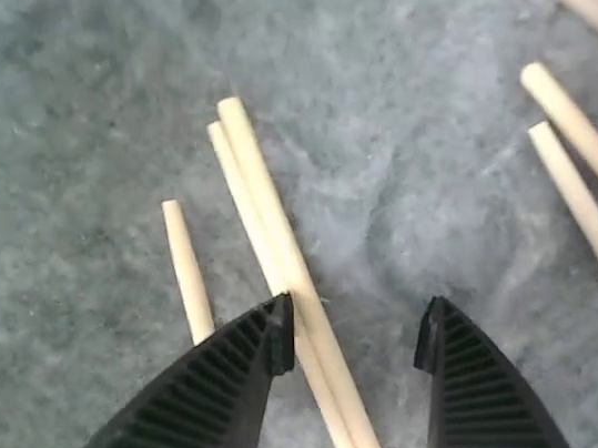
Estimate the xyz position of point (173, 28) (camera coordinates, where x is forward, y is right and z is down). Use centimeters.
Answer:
(12.4, -3.0, -4.7)

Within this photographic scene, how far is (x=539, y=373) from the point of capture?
0.132 metres

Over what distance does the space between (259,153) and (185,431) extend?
0.221ft

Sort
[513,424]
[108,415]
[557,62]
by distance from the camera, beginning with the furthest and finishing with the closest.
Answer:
[108,415]
[557,62]
[513,424]

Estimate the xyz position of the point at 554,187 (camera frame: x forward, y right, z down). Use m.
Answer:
(0.123, 0.064, -0.009)

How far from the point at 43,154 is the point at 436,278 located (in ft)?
0.342

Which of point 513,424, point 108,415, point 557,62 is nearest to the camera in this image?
point 513,424

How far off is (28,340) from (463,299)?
11.6 cm

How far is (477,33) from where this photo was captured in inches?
4.72

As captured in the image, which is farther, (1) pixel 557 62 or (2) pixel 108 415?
(2) pixel 108 415

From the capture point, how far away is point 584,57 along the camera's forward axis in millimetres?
118

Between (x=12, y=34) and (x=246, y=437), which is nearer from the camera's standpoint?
(x=246, y=437)

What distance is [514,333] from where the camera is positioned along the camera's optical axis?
0.427 feet

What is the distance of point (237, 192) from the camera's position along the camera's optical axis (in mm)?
127

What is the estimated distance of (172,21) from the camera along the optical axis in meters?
0.124

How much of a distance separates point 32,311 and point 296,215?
74 mm

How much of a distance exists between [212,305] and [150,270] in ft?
0.060

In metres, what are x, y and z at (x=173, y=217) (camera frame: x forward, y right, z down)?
(0.130, -0.032, -0.002)

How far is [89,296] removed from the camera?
13.5cm

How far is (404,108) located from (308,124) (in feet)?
0.079

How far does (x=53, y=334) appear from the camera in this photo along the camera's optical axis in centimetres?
13.7

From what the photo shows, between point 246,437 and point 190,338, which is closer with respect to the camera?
point 246,437

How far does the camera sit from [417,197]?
12.6 cm
